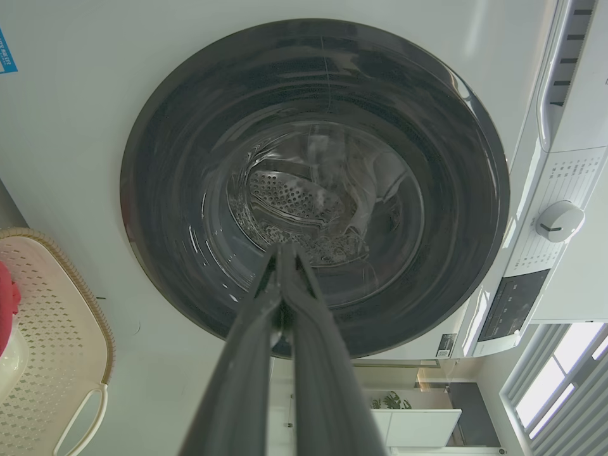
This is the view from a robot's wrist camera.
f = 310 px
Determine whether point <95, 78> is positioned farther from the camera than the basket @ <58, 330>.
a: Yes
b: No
b
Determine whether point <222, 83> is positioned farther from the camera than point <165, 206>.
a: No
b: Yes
a
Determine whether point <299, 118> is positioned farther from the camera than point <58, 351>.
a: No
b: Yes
a
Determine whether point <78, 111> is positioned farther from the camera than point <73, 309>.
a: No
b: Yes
a
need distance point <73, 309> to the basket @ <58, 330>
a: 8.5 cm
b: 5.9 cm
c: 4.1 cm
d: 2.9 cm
b
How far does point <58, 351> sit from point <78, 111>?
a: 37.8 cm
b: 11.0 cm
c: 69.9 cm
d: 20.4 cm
a
